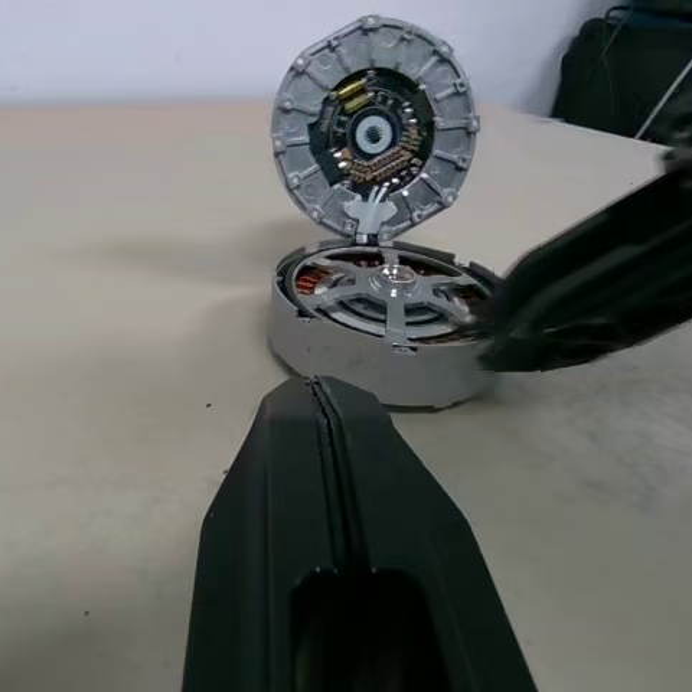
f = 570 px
### Please tell me the depth of the lid at (x=374, y=126) as seen from the camera. (Unit: inches)
about 9.5 in

### With the gripper opened to 7 in, will the lid at (x=374, y=126) fit between the fingers?
yes

